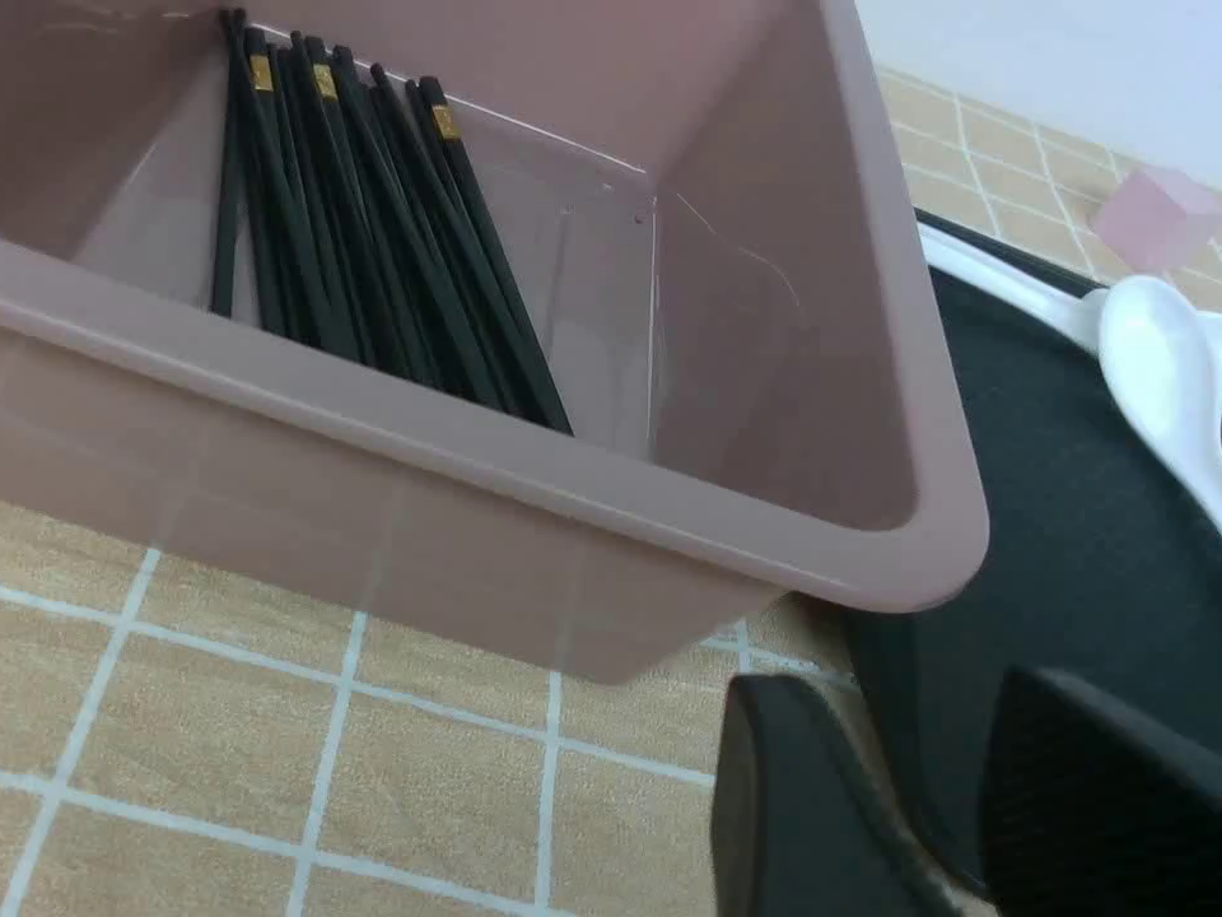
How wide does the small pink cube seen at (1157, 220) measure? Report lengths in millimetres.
roughly 44 mm
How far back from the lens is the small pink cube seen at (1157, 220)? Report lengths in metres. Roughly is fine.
roughly 0.51 m
